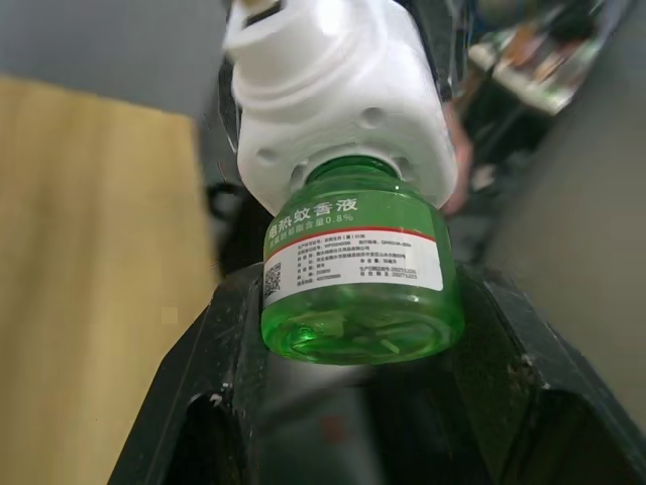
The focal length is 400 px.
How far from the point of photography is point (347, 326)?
74mm

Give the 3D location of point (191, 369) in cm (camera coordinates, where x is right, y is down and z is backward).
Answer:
(-2.1, 2.0, -6.2)

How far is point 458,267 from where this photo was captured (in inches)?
3.24

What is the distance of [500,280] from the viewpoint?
3.02 inches

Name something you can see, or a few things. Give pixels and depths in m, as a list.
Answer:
- green liquid bottle [360, 288]: 0.068 m

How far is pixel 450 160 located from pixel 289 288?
0.05 m

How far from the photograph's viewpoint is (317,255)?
7.2 cm

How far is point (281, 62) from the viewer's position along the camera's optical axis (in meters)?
0.08

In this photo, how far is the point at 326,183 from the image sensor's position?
0.08 metres

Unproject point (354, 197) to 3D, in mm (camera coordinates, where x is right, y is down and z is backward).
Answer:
(6, -9, -77)

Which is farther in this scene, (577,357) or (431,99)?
(431,99)

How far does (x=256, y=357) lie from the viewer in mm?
73

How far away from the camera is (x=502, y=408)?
0.07m

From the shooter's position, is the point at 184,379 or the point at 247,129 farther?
the point at 247,129

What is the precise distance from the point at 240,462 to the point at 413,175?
2.86 inches
